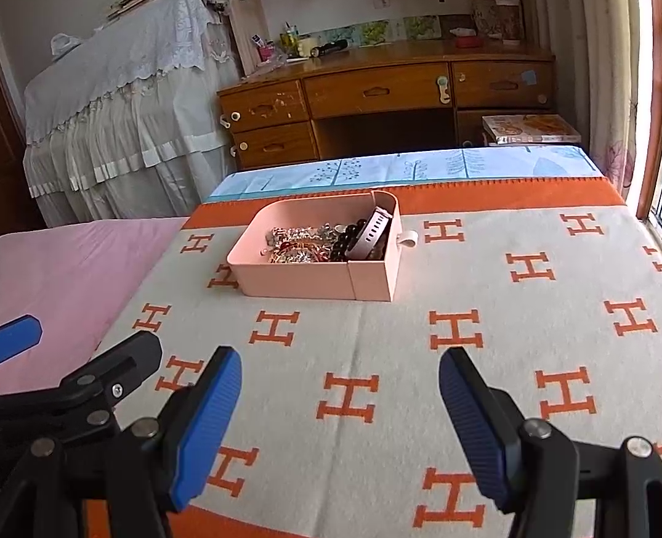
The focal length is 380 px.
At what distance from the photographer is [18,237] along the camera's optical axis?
1.231 metres

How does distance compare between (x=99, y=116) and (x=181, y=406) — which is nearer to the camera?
(x=181, y=406)

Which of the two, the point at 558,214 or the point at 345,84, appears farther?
the point at 345,84

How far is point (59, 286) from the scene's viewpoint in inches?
31.94

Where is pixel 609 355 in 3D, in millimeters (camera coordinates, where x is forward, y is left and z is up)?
(247, -232, -76)

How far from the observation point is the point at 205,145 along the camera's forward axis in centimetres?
138.7

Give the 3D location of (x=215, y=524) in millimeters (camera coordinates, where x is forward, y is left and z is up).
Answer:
(224, 86, -190)

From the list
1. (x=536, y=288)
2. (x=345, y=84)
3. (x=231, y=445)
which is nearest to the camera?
(x=231, y=445)

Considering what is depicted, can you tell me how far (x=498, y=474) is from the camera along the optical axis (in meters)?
0.067

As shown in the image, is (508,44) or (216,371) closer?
(216,371)

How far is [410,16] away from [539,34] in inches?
23.65

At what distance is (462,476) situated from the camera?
21.9 centimetres

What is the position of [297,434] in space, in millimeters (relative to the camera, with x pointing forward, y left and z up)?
(275, 27, -130)

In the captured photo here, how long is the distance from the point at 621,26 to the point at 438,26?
1.068 metres

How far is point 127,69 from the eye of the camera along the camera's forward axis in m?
1.308

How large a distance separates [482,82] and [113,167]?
1540mm

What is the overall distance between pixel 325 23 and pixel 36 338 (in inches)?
68.13

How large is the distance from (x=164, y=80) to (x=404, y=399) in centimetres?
148.0

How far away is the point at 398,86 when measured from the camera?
1097 millimetres

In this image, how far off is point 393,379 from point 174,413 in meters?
0.236

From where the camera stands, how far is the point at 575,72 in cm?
79.5

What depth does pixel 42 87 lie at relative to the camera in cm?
156.9

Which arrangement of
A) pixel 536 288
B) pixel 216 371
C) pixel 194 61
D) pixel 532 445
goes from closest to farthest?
pixel 532 445
pixel 216 371
pixel 536 288
pixel 194 61
